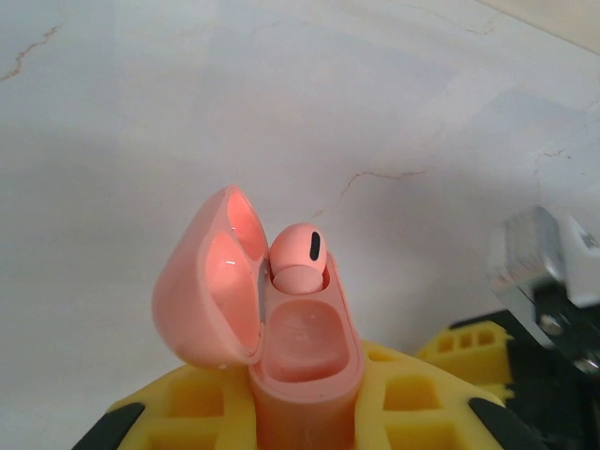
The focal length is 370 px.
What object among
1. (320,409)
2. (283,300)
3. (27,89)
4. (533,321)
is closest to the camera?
(320,409)

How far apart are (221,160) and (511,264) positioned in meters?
0.166

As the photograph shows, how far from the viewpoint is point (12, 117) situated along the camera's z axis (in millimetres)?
189

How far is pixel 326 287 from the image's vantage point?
8.9cm

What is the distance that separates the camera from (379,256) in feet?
0.818

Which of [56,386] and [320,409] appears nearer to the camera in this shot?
[320,409]

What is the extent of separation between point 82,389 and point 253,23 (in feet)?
0.881

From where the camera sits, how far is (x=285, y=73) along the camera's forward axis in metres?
0.281

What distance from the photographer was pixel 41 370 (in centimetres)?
15.4

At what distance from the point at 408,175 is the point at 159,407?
0.261m

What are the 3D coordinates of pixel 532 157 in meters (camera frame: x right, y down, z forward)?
(0.239, -0.067, 0.378)

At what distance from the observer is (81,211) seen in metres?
0.184

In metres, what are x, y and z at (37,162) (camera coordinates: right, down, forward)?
(-0.134, -0.031, 0.185)

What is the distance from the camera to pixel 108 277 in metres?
0.178

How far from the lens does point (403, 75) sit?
342 millimetres

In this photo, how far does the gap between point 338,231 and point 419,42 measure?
9.93 inches

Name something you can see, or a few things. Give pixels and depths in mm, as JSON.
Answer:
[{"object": "pink charging case", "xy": [305, 402], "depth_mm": 61}, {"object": "lid", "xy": [202, 281], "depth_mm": 60}]

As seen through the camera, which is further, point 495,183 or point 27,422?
point 495,183
